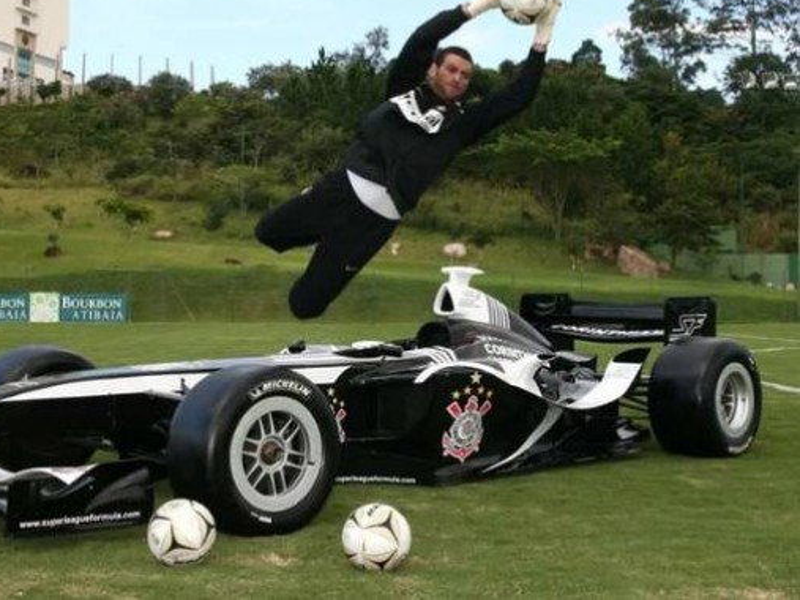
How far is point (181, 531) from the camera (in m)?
4.852
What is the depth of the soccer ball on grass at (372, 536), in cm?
477.7
